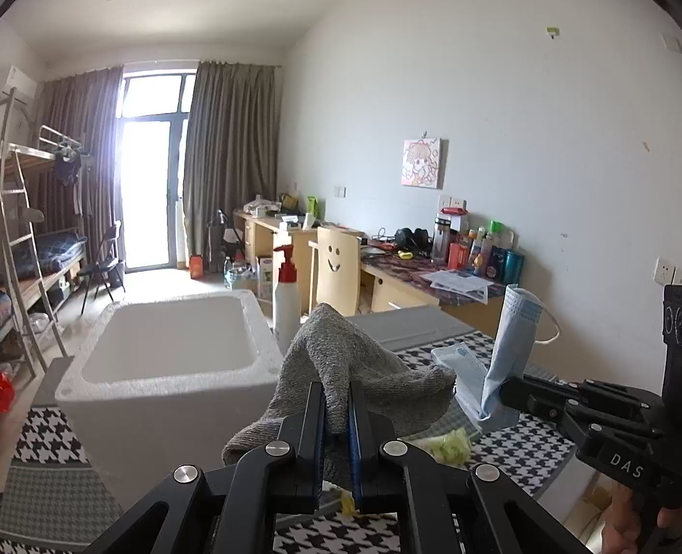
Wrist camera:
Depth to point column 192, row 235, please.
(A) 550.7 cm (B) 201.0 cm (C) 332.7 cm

C

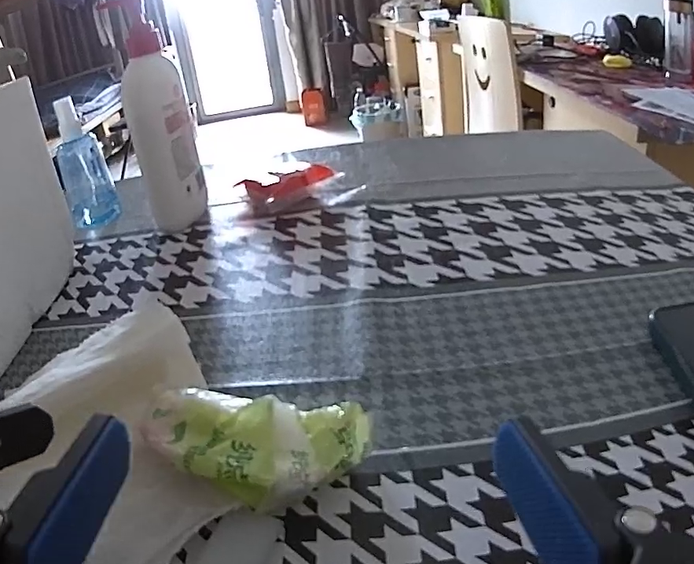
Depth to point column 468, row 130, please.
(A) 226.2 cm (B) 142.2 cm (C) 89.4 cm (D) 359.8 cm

B

